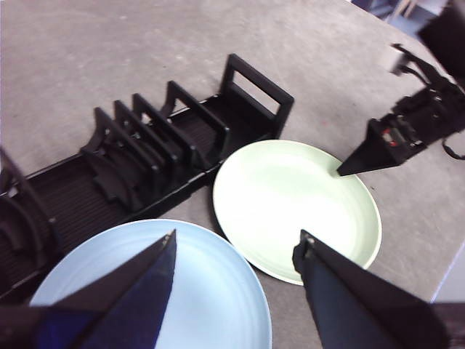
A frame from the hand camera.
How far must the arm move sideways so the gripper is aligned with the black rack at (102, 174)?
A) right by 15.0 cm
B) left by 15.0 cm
B) left by 15.0 cm
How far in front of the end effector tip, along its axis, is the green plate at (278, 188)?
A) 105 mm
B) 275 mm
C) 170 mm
B) 275 mm
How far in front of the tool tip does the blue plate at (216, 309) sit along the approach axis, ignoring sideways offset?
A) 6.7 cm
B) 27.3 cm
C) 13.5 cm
C) 13.5 cm
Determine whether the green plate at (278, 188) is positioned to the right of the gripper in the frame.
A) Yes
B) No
A) Yes
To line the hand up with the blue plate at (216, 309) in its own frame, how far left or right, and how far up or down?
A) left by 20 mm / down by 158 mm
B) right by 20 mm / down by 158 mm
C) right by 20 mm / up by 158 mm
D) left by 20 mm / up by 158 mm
A) left by 20 mm / down by 158 mm
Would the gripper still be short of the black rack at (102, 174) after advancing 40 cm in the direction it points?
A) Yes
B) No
B) No
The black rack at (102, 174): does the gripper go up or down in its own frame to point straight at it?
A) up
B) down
B) down
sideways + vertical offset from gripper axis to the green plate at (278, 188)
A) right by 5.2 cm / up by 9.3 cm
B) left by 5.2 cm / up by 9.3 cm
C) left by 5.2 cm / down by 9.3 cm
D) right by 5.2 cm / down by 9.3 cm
D) right by 5.2 cm / down by 9.3 cm
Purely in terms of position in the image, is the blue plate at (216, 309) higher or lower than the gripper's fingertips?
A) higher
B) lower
B) lower
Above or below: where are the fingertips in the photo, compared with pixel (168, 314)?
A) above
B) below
A) above
